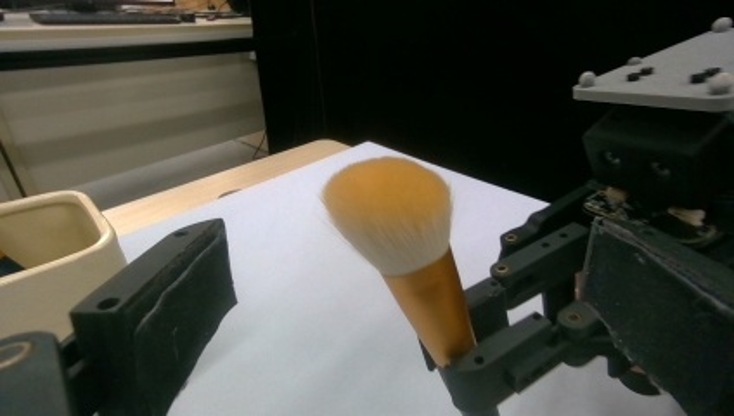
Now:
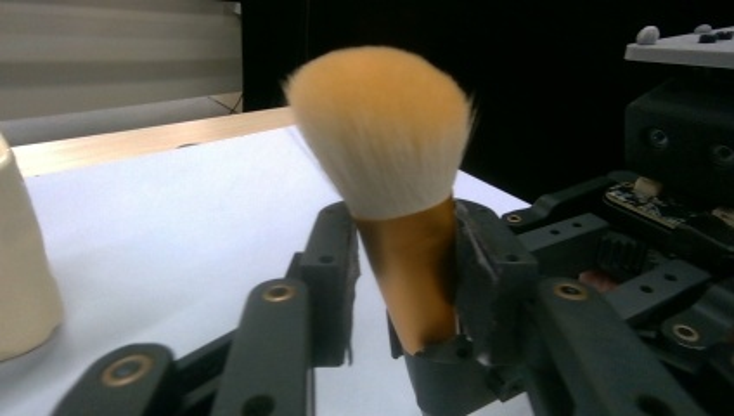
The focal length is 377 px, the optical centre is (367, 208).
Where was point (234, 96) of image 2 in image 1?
[258, 134]
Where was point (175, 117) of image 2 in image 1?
[207, 163]
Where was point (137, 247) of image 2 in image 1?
hidden
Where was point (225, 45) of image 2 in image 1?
[245, 90]
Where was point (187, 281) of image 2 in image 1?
[247, 315]
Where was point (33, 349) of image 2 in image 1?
hidden
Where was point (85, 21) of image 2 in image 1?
[122, 91]
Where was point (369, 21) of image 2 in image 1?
[375, 48]
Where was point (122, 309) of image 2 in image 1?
hidden
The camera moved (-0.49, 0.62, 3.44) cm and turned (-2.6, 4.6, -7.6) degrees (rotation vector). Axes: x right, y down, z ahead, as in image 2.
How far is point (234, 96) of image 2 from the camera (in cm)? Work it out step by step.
In image 1: (258, 134)
Lens distortion: small
Corrected for the turn = (258, 134) rotated by (2.6, -4.6, 7.6) degrees = (235, 98)
Disparity in y = 98 − 96 = 2 px, too small to triangulate
Depth ≈ 182.6 cm
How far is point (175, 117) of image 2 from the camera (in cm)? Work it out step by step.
In image 1: (207, 163)
Lens distortion: small
Corrected for the turn = (207, 163) rotated by (2.6, -4.6, 7.6) degrees = (178, 120)
Disparity in x = 178 − 175 = 3 px, too small to triangulate
Depth ≈ 167.4 cm
